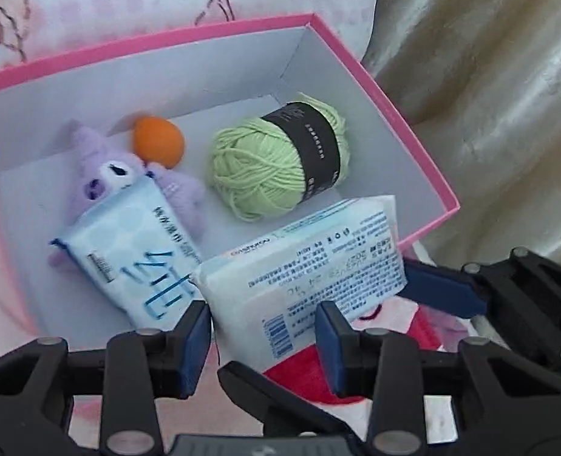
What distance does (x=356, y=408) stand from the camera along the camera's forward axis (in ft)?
1.081

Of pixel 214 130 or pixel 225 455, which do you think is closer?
pixel 225 455

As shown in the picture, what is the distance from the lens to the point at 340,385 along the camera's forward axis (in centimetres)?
10.9

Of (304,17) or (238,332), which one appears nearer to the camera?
(238,332)

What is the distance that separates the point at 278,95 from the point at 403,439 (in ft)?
1.322

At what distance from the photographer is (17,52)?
263 mm

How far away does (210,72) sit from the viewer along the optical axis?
1.163ft

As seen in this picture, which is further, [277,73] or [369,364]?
[277,73]

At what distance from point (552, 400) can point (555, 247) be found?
555 millimetres

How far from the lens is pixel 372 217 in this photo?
0.167 m

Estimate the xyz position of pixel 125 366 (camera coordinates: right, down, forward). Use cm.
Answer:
(-3.1, 2.8, 8.5)

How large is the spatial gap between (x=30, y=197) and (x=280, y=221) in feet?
0.661

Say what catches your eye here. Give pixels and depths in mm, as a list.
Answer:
- pink box [378,135]: 352 mm
- white tissue pack [306,281]: 156 mm

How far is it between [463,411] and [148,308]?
0.744 feet

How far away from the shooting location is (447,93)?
663 mm

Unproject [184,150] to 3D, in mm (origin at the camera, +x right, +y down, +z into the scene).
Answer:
(-75, -60, 346)

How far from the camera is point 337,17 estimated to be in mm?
434

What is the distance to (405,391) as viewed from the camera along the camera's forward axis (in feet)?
0.259
